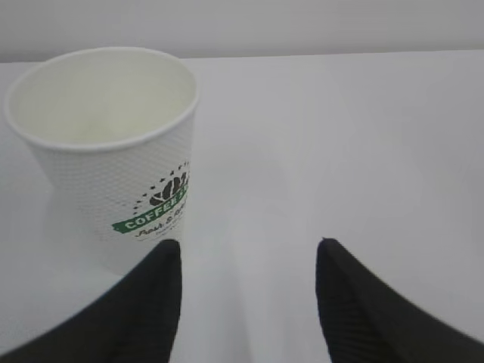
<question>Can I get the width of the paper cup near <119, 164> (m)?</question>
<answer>0.079</answer>
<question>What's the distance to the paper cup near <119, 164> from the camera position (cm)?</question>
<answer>15.4</answer>
